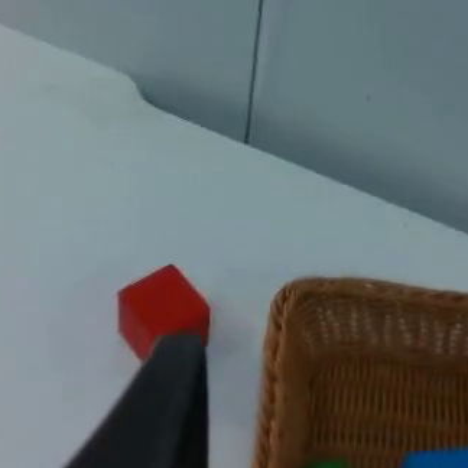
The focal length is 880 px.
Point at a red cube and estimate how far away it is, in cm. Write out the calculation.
Position in the image: (163, 308)
Edge pixels: (119, 321), (205, 301)
Apparent size = √((205 - 119)² + (321 - 301)²) = 88 px
True size ≈ 6.4 cm
Depth = focal length · true size / apparent size = 880 · 6.4 / 88 = 64.0 cm
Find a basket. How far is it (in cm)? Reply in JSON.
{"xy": [279, 387], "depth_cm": 55.6}
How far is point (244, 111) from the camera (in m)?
0.840
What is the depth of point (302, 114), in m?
0.805
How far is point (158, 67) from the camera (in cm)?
86.0
